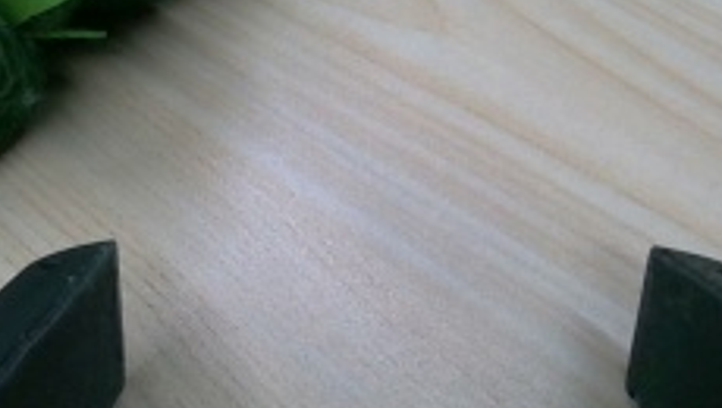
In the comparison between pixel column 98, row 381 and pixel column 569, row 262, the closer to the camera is pixel column 98, row 381.
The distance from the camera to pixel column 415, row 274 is 11.4 cm.
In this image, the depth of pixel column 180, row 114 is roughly 12.8 cm.
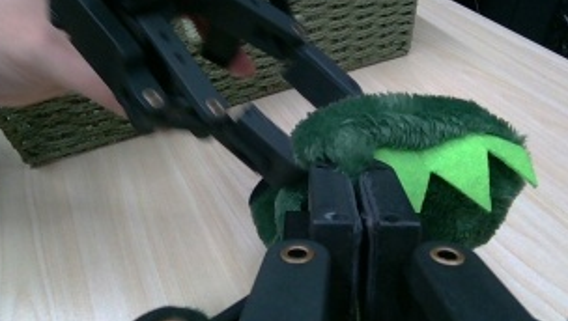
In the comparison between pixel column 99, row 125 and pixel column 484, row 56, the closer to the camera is pixel column 99, row 125.
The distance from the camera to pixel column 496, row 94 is 38.1 cm.
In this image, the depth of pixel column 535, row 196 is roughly 29.0 cm.
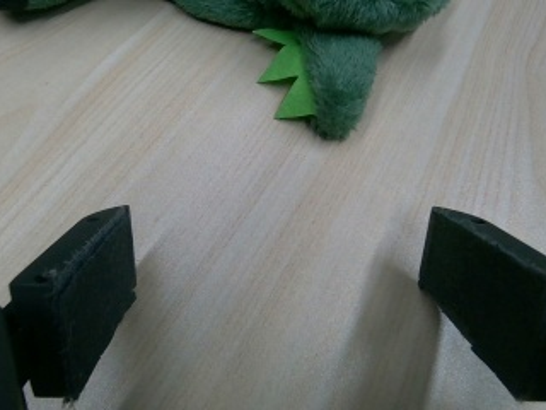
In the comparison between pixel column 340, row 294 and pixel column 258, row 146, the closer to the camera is pixel column 340, row 294.
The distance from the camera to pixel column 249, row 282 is 10.3 cm.
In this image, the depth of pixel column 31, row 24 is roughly 14.8 cm.
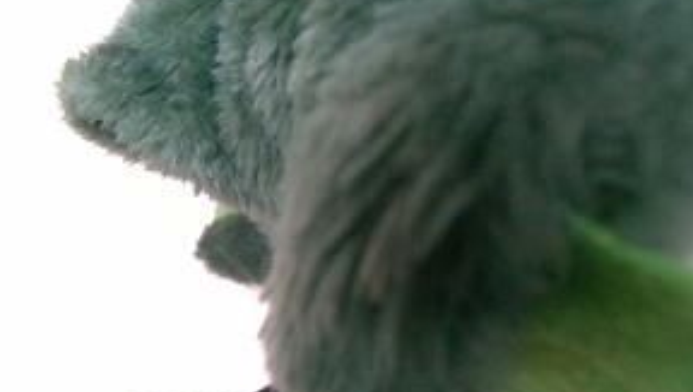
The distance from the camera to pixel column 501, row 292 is 5.6 cm.
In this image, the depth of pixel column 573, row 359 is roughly 5.5 cm.
